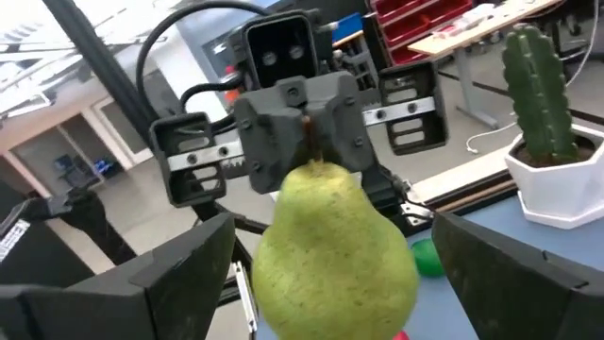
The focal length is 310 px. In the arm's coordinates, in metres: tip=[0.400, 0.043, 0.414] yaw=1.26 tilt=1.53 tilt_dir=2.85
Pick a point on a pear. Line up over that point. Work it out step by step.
Pear: pixel (336, 279)
Where the gripper would land: (372, 297)
Offset right in the image ≈ -0.011 m
Offset up in the image ≈ 0.005 m
Image right, in the arm's axes = (cos(yaw), sin(yaw)) = (cos(1.26), sin(1.26)) = (0.306, 0.952)
Image up, in the arm's axes = (-sin(yaw), cos(yaw)) = (-0.952, 0.306)
Move = offset right * image right + offset up * image up = -0.011 * (0.306, 0.952) + 0.005 * (-0.952, 0.306) = (-0.008, -0.009) m
New position = tip + move = (0.400, 0.043) + (-0.008, -0.009) = (0.392, 0.034) m
Length of the move = sqrt((-0.008)^2 + (-0.009)^2) = 0.012 m
Lined up before moving (within 0.02 m)? 0.012 < 0.02, so yes
